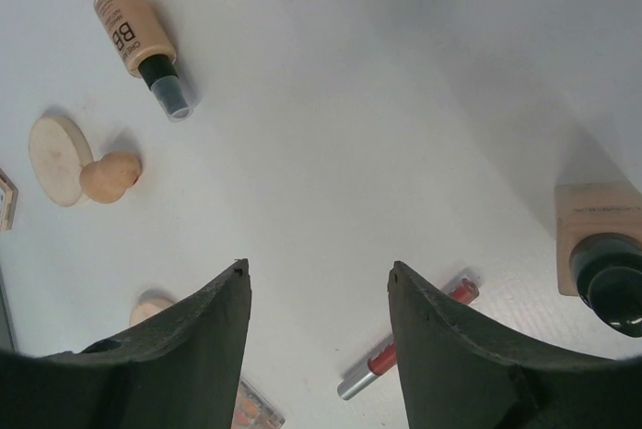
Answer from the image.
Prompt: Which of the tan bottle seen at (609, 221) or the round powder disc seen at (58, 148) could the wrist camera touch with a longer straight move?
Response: the round powder disc

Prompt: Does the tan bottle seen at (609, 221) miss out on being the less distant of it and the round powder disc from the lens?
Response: no

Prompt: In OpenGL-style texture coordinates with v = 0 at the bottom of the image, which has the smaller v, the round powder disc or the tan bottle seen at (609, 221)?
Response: the tan bottle

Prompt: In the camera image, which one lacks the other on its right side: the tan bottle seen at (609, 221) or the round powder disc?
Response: the tan bottle

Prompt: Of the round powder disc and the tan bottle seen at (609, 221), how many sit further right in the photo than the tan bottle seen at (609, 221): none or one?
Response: none

